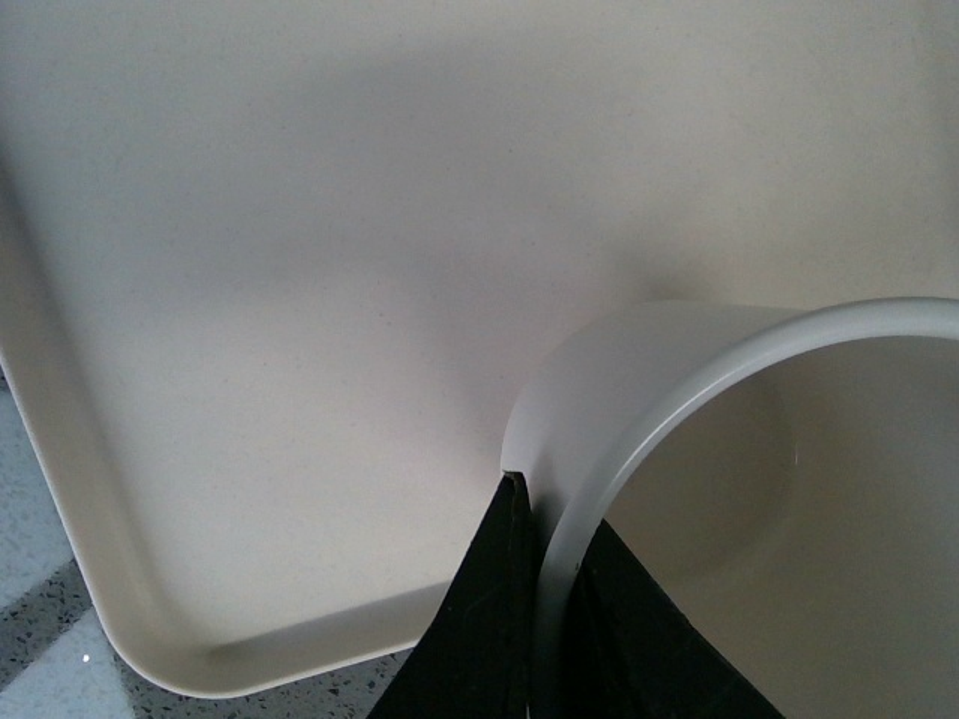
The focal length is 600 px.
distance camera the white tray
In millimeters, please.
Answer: about 173 mm
